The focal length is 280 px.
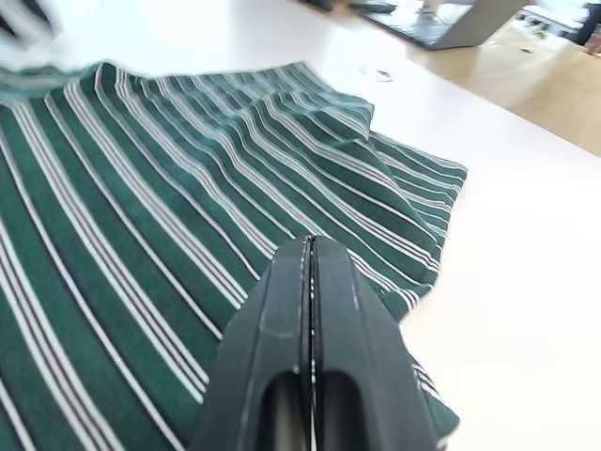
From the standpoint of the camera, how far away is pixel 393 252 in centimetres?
19.6

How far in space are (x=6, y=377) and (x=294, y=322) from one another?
0.457 ft

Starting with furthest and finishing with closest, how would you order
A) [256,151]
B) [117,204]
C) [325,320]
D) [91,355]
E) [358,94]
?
[358,94] > [256,151] > [117,204] > [91,355] > [325,320]

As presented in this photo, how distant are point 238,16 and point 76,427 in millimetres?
577

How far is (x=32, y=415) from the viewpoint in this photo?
0.358ft

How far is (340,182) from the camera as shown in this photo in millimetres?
232

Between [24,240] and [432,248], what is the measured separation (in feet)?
0.802

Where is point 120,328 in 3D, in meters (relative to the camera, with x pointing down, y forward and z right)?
(0.043, 0.135, -0.086)

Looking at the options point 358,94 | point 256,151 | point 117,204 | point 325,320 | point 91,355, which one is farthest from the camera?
point 358,94

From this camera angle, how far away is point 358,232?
0.668 ft

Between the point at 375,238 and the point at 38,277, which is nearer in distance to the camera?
the point at 38,277

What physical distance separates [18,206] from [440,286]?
0.868 feet

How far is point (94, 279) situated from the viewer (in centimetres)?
14.7

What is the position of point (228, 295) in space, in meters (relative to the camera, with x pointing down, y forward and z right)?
(0.030, 0.152, -0.039)

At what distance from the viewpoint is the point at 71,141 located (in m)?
0.204

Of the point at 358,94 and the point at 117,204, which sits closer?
the point at 117,204

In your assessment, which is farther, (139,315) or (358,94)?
(358,94)

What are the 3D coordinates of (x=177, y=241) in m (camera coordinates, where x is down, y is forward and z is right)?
(0.001, 0.167, -0.073)

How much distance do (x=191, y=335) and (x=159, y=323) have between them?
1.7 centimetres

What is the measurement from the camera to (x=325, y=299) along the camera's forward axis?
6.2 cm

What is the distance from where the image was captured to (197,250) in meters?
0.166

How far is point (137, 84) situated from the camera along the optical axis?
26.3 centimetres

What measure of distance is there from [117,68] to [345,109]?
21.7 centimetres
